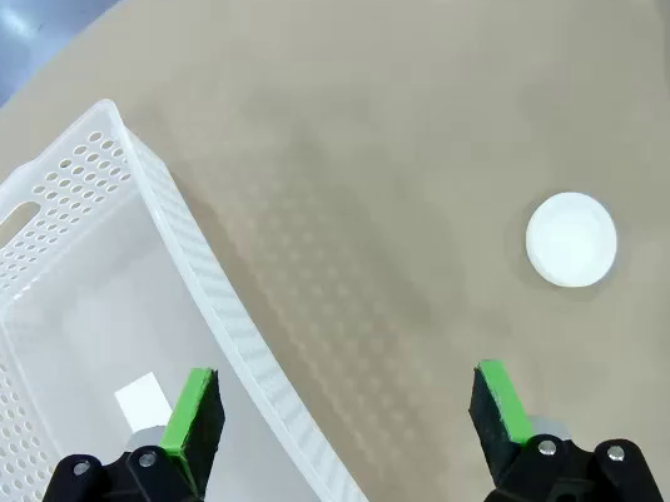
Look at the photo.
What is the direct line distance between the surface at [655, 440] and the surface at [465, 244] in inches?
7.0 inches
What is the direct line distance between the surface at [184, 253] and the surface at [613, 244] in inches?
9.3 inches
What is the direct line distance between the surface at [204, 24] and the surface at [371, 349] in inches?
9.8 inches
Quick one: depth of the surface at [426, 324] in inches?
9.7 inches
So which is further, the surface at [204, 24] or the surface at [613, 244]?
the surface at [204, 24]
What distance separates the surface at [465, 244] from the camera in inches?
9.8 inches
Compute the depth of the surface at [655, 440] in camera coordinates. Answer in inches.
8.5 inches
